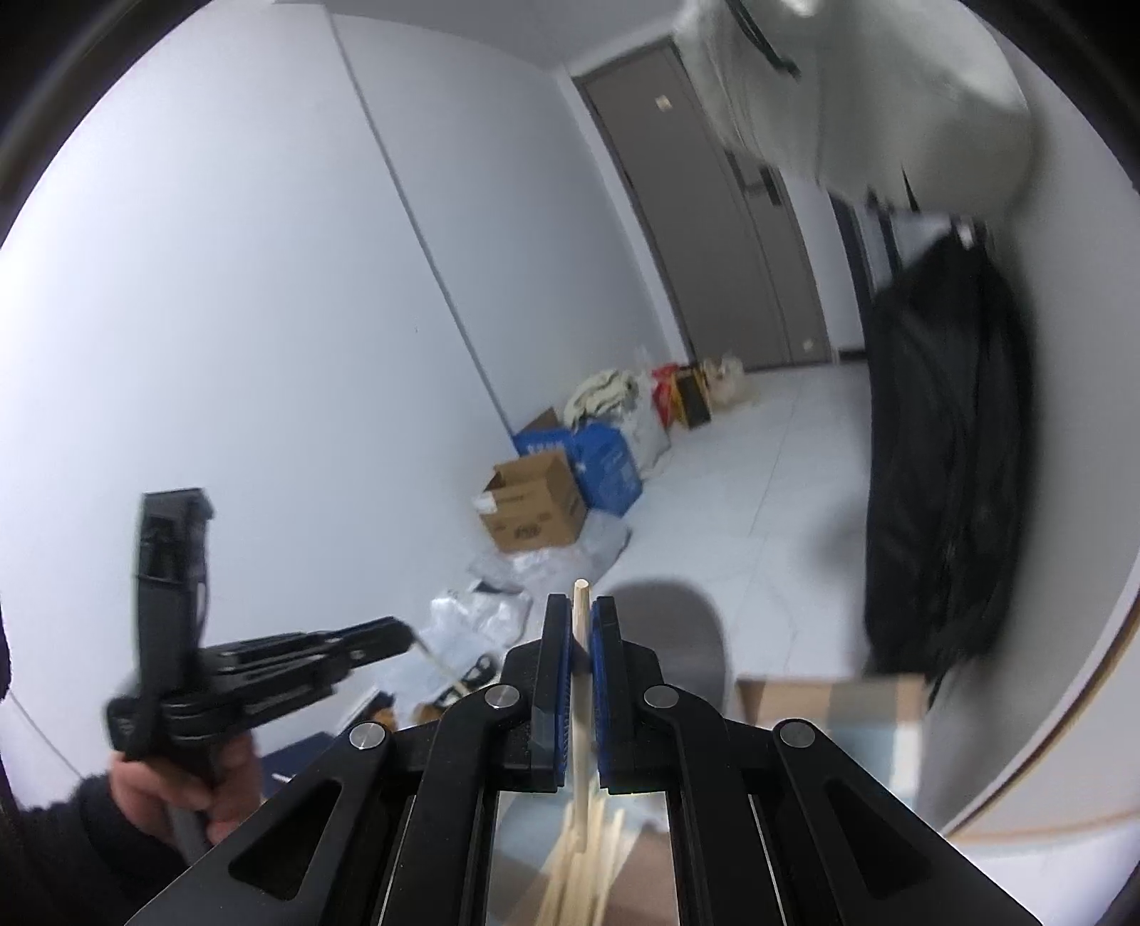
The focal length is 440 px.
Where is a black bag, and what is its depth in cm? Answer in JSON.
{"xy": [932, 532], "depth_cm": 26.6}
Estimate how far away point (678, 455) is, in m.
1.740
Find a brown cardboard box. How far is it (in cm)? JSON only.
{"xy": [532, 506], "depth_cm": 119.5}
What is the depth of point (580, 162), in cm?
181.7
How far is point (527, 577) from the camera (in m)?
1.178
